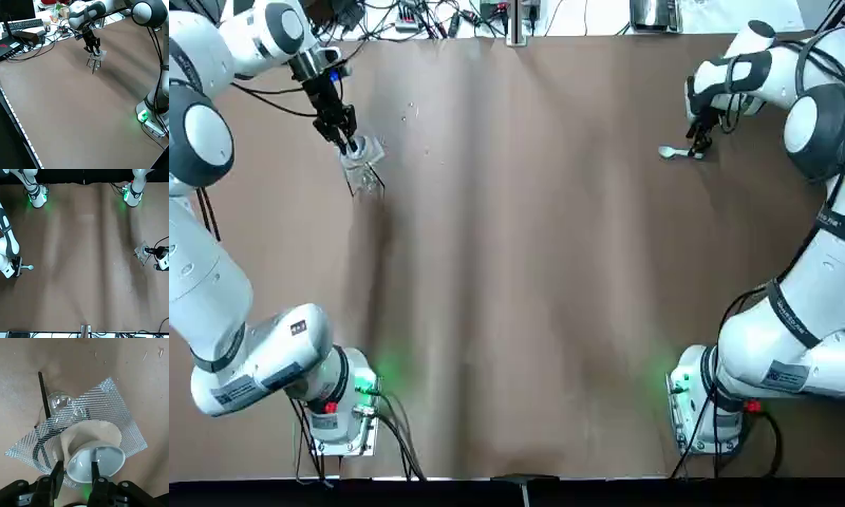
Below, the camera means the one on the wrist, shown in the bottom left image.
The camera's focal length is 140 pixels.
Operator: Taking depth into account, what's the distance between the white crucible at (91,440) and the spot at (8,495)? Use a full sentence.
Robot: From the white crucible at (91,440) to the spot at (8,495) it is 91 mm.
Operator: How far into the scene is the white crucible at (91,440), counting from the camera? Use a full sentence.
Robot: Relative to the camera, the white crucible at (91,440) sits at a depth of 152 mm.
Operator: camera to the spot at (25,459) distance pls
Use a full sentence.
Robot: The range from the camera to the spot at (25,459) is 150 mm.
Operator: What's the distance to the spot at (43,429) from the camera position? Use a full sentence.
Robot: From the lens, the spot at (43,429) is about 136 mm away.
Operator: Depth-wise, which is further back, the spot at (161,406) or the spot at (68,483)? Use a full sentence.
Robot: Of the spot at (161,406) and the spot at (68,483), the one farther from the camera is the spot at (161,406).
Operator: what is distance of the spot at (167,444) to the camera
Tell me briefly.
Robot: The depth of the spot at (167,444) is 464 mm.
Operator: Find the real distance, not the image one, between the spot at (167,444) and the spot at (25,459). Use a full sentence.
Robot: Going straight from the spot at (167,444) to the spot at (25,459) covers 472 mm.
